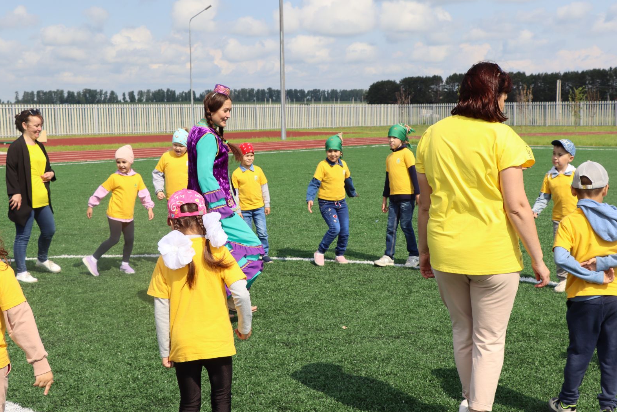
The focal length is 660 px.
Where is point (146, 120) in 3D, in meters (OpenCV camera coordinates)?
(-12.53, -6.56, 51.15)

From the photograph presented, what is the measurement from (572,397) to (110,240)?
19.5ft

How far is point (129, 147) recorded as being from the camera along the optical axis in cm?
859

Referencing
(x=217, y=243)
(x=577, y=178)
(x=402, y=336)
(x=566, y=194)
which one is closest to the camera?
(x=217, y=243)

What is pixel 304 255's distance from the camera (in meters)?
9.43

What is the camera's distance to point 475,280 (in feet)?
11.6

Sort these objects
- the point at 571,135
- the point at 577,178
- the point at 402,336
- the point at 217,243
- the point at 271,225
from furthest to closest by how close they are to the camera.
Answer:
1. the point at 571,135
2. the point at 271,225
3. the point at 402,336
4. the point at 577,178
5. the point at 217,243

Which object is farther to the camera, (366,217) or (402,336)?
(366,217)

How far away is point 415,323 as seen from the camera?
6.18m

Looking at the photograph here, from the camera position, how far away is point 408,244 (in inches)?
340

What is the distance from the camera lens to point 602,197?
395cm

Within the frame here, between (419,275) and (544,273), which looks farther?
(419,275)

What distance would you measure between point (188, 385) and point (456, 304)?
60.3 inches

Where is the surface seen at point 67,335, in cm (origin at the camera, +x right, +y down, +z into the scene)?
(-218, 117, 599)

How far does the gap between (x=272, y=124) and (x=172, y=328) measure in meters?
54.5

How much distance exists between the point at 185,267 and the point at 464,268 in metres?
1.46

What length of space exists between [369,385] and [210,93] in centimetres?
263

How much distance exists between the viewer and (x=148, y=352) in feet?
18.0

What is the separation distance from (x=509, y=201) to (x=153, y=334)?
3700 millimetres

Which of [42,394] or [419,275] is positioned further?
[419,275]

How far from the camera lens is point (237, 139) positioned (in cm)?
4285

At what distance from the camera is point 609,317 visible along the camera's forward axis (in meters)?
3.85

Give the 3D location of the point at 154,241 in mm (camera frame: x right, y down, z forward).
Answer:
(-2504, 572, 10745)
